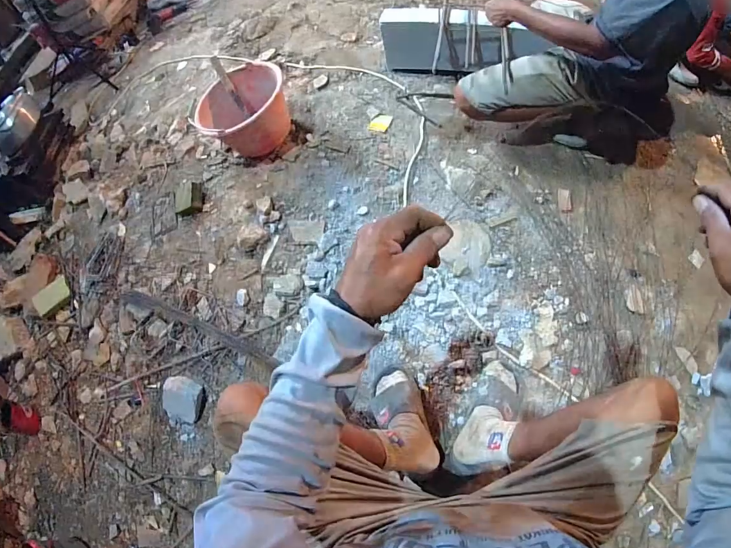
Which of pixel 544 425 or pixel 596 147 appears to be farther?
pixel 596 147

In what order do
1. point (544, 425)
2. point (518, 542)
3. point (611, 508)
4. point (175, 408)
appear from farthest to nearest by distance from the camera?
1. point (175, 408)
2. point (544, 425)
3. point (611, 508)
4. point (518, 542)

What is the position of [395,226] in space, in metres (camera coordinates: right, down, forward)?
(0.026, -0.042, 0.344)

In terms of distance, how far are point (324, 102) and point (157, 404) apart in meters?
1.033

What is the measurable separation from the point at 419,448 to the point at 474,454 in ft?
0.353

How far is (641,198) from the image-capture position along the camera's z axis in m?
0.962

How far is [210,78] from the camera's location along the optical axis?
5.010 ft

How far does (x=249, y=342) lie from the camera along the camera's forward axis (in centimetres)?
92.2

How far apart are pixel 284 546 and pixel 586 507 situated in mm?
409

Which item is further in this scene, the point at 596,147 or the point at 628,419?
the point at 596,147

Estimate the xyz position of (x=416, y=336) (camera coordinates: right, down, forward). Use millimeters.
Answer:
(114, 140, 877)

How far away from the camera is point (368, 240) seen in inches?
13.57

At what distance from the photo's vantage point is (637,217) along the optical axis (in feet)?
3.075

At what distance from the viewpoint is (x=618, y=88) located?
2.759 ft

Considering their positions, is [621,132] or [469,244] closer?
[469,244]

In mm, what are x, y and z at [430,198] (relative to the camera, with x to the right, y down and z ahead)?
(167, -201, 1022)

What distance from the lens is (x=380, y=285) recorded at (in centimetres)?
33.7

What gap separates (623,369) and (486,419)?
1.300 ft

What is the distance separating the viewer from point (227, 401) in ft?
1.629

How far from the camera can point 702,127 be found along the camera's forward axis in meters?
1.010

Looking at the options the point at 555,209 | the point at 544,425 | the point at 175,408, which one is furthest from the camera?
the point at 555,209

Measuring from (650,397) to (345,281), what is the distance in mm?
447

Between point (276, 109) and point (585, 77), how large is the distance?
2.739 feet
